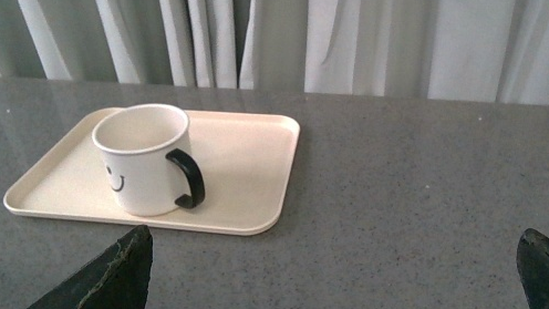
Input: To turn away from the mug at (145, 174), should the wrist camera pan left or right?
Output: Right.
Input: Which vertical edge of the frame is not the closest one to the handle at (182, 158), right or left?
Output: Right.
